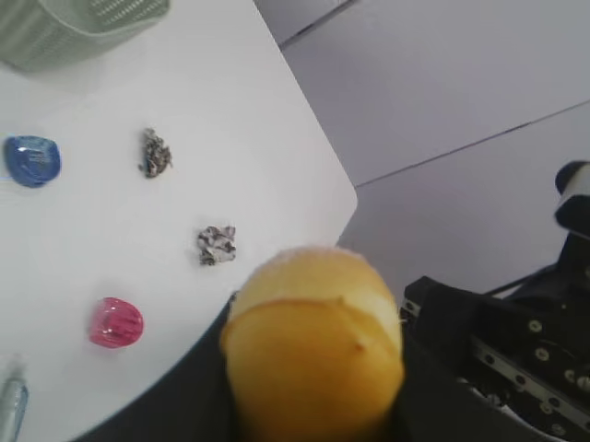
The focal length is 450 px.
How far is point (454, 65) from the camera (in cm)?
89.0
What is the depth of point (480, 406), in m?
0.070
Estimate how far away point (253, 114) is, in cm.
63.3
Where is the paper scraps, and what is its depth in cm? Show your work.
Location: (218, 245)
Endpoints: (215, 226), (217, 263)
Apparent size = √((217 - 215)² + (263 - 226)²) = 37 px
True size ≈ 4.2 cm
Distance = focal length × true size / apparent size = 450 × 4.2 / 37 = 51.1 cm
